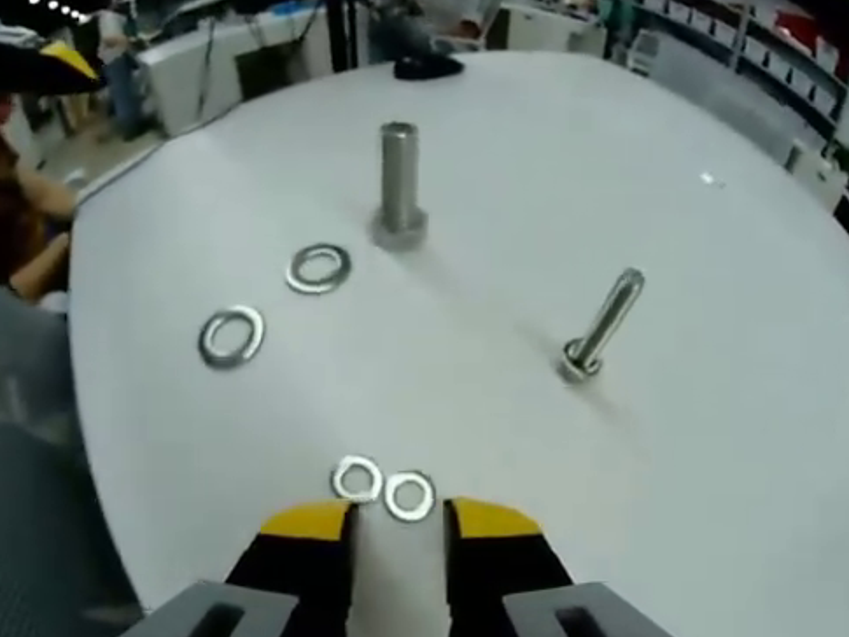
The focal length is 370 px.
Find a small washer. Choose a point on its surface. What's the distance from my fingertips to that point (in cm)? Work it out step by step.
Where the fingertips would meet: at (396, 508), depth ~ 12.5 cm
Small washer: at (410, 478), depth ~ 13.0 cm
Forward = object depth - fingertip depth = 13.0 - 12.5 = 0.5 cm
Right of the fingertips ~ 0.5 cm
Down from the fingertips ~ -1.0 cm
Straight-line distance = sqrt(forward**2 + right**2 + down**2) = sqrt(0.5**2 + 0.5**2 + (-1.0)**2) = 1.2 cm
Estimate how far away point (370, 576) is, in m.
0.110
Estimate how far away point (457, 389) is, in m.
0.151
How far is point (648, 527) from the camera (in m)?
0.108
